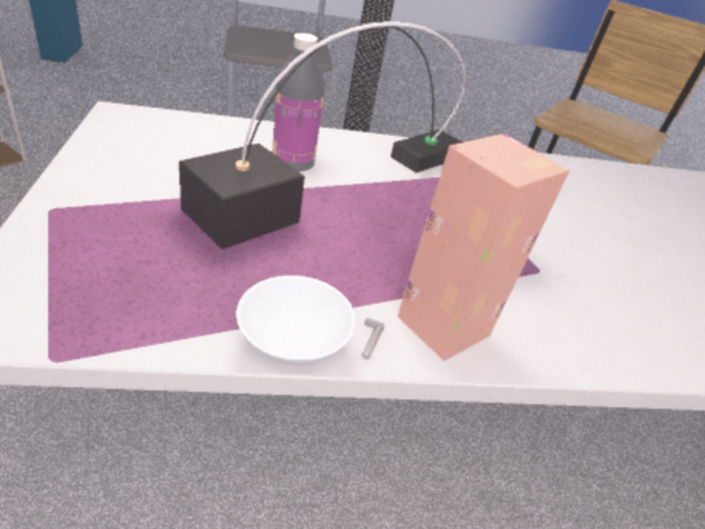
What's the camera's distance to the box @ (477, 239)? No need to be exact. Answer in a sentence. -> Seen from the camera, the box @ (477, 239) lies at a depth of 0.44 m.
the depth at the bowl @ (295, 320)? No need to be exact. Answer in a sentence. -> The distance from the camera to the bowl @ (295, 320) comes out to 0.53 m.
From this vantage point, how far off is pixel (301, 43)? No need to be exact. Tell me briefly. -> The image puts pixel (301, 43) at a depth of 0.68 m.
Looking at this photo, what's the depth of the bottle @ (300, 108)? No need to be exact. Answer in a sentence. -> Looking through the camera, the bottle @ (300, 108) is about 0.72 m away.
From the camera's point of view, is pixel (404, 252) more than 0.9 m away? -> No.
